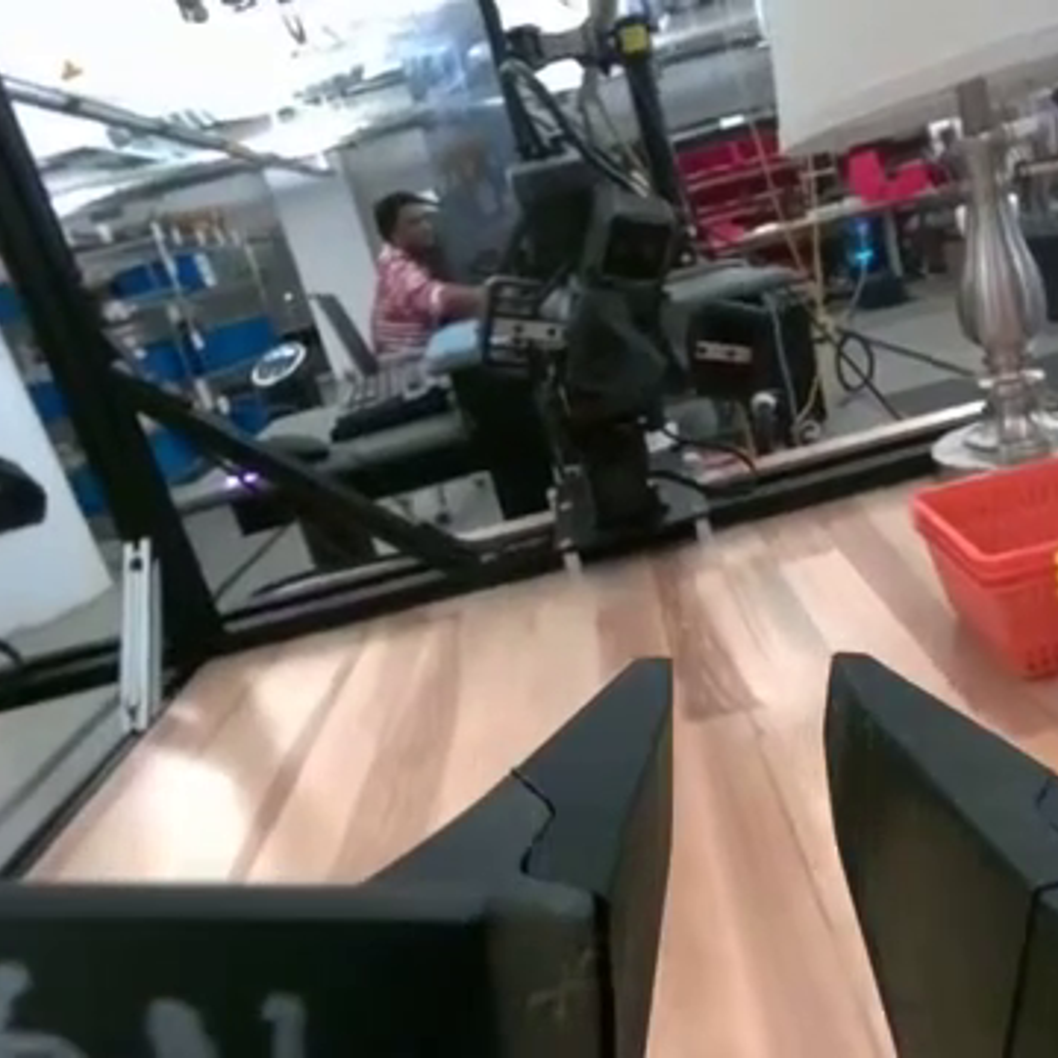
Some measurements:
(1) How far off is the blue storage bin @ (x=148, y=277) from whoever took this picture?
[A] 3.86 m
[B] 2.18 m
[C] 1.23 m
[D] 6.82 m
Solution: A
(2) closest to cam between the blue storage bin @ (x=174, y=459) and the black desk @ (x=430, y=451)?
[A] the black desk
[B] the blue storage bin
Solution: B
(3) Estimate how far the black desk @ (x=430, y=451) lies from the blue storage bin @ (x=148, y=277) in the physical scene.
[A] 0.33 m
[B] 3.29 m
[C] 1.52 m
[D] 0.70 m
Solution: B
